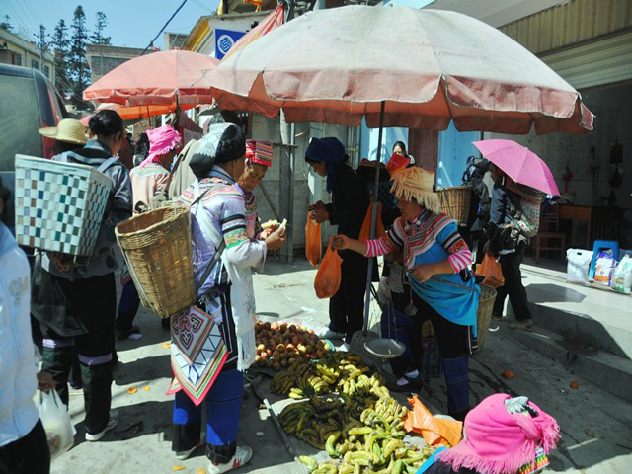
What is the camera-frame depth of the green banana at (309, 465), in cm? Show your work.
Edge pixels: (298, 462), (317, 462)
Physical size across the view: about 12.2 cm
Apparent size = 317 - 298 = 19 px
Focal length: about 450 px
Distance from the camera = focal length * physical size / apparent size = 450 * 12.2 / 19 = 288.9 cm
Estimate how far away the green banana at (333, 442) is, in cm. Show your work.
Edge pixels: (337, 431), (334, 457)
Physical size across the view: about 17.6 cm
Apparent size = sqrt((337 - 334)^2 + (457 - 431)^2) = 26 px
Distance from the camera = focal length * physical size / apparent size = 450 * 17.6 / 26 = 304.6 cm
